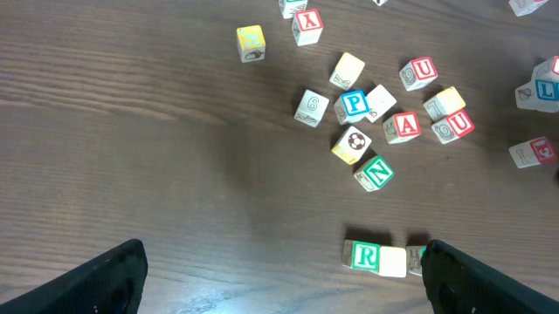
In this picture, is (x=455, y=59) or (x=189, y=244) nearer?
(x=189, y=244)

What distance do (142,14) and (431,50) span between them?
0.401 metres

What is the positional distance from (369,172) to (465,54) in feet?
0.840

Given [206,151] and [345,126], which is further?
[345,126]

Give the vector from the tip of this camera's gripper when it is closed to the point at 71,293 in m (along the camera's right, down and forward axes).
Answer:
(-0.046, -0.003, -0.032)

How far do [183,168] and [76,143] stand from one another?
12.3 cm

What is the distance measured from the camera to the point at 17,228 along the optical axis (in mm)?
292

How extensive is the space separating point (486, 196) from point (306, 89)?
0.272m

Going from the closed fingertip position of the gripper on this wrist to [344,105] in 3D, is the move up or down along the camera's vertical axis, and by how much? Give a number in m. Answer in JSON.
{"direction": "up", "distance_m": 0.095}

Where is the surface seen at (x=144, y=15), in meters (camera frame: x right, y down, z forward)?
(-0.178, -0.185, 0.365)

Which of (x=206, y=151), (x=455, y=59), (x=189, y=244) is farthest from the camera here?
(x=455, y=59)

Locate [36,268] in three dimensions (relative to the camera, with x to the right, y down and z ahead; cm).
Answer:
(-25.0, 11.3, 28.6)

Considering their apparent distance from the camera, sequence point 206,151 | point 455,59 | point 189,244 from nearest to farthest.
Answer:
point 189,244 → point 206,151 → point 455,59

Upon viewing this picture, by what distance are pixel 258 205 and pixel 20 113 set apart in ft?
0.947

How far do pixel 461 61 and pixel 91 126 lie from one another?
1.641 ft

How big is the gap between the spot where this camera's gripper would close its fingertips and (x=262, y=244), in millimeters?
233

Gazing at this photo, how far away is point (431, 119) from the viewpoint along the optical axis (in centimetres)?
38.0

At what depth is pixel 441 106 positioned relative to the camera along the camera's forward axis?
1.170 ft

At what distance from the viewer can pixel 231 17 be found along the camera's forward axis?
37.9cm

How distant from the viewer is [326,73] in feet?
1.237

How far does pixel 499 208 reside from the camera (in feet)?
1.192

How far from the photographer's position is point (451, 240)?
0.346 metres

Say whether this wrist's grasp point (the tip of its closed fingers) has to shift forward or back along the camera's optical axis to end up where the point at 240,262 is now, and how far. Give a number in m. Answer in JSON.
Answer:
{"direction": "forward", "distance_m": 0.216}

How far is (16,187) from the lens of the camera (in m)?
0.301

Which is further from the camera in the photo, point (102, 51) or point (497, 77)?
point (497, 77)

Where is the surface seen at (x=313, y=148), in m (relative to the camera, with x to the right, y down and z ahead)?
(0.039, -0.011, 0.351)

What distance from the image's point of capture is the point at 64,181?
1.009ft
